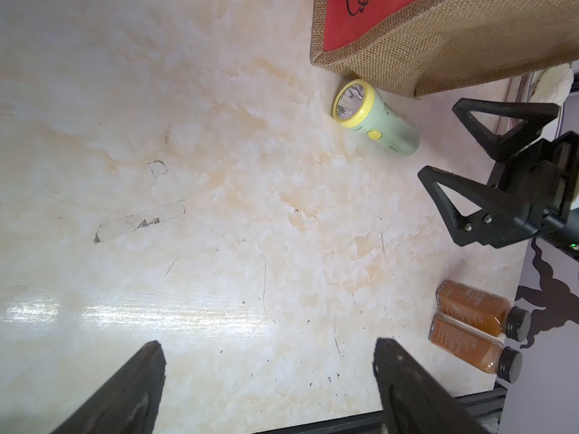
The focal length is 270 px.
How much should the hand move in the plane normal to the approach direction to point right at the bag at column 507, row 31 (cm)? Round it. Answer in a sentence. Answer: To line the gripper up with the bag at column 507, row 31 in its own frame, it should move 20 cm to the right and 11 cm up.
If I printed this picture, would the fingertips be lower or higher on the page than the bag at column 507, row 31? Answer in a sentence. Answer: In the picture, the fingertips appear lower than the bag at column 507, row 31.
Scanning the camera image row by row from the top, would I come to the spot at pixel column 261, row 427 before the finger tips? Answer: No.
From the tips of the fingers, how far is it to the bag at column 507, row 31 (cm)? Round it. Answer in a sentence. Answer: The bag at column 507, row 31 is located 30 cm from the end effector's fingertips.
